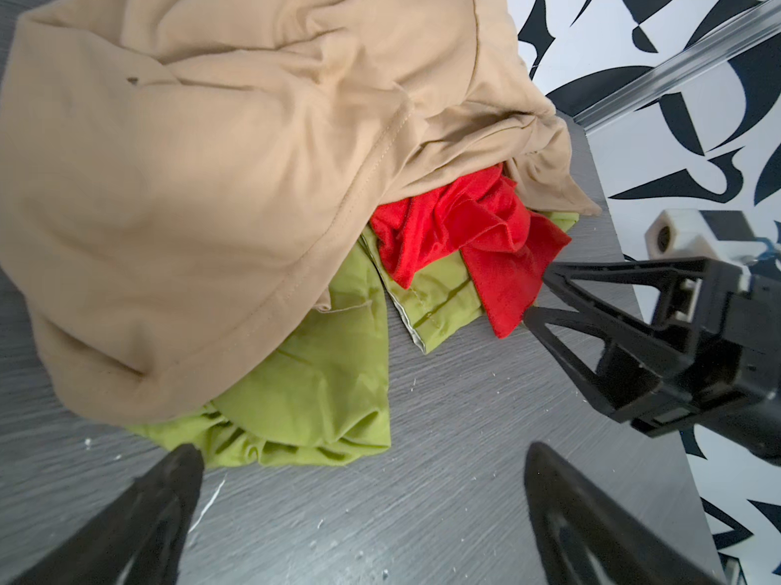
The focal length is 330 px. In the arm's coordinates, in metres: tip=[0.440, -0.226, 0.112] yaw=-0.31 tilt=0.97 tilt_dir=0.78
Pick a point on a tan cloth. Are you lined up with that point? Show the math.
Tan cloth: at (212, 128)
Going straight down, the gripper lands at: (264, 447)
Error right in the image ≈ -0.046 m
Error up in the image ≈ 0.108 m
Image right, in the arm's axes = (cos(yaw), sin(yaw)) = (cos(-0.31), sin(-0.31)) = (0.952, -0.305)
Image up, in the arm's axes = (-sin(yaw), cos(yaw)) = (0.305, 0.952)
Move = error right × image right + error up × image up = -0.046 × (0.952, -0.305) + 0.108 × (0.305, 0.952) = (-0.011, 0.117) m
Target = tip + move = (0.440, -0.226) + (-0.011, 0.117) = (0.429, -0.109) m
Length of the move = √((-0.011)² + 0.117²) = 0.118 m
Lined up (within 0.02 m)? 0.118 ≥ 0.02, so no
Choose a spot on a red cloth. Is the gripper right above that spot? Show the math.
Red cloth: at (473, 217)
Going straight down, the gripper lands at: (264, 447)
Error right in the image ≈ 0.122 m
Error up in the image ≈ 0.129 m
Image right, in the arm's axes = (cos(yaw), sin(yaw)) = (cos(-0.31), sin(-0.31)) = (0.952, -0.305)
Image up, in the arm's axes = (-sin(yaw), cos(yaw)) = (0.305, 0.952)
Move = error right × image right + error up × image up = 0.122 × (0.952, -0.305) + 0.129 × (0.305, 0.952) = (0.155, 0.086) m
Target = tip + move = (0.440, -0.226) + (0.155, 0.086) = (0.595, -0.140) m
Length of the move = √(0.155² + 0.086²) = 0.177 m
Lined up (within 0.02 m)? 0.177 ≥ 0.02, so no
